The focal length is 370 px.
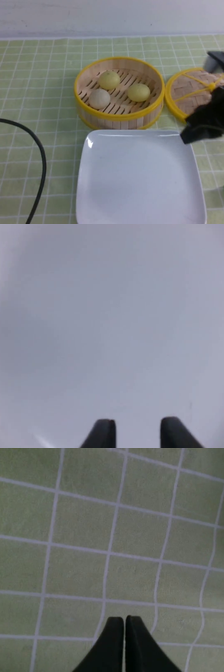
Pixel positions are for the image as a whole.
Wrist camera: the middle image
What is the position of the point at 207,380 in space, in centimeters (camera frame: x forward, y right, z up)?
(24.5, 6.3, -3.0)

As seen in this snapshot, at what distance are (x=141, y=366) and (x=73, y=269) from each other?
9.1 cm

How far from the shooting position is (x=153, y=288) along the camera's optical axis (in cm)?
26.1

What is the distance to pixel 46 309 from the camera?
0.965 ft

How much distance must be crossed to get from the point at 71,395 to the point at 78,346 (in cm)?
3.7

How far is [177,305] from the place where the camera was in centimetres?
25.4

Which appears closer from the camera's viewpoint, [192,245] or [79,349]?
[192,245]

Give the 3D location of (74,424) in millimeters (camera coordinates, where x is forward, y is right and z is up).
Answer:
(281, -28, -67)

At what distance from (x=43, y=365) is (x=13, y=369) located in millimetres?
28

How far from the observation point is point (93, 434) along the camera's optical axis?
0.102 m

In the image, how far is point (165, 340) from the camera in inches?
10.10

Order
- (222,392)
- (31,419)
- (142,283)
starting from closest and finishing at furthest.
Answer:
(222,392)
(142,283)
(31,419)

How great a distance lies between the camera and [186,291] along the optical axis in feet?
0.825

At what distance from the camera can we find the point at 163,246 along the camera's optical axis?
259 millimetres

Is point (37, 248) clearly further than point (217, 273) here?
Yes

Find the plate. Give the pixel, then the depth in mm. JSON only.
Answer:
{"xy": [113, 318], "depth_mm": 272}

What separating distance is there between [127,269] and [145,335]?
0.049 metres

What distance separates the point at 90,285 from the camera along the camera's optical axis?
11.05 inches
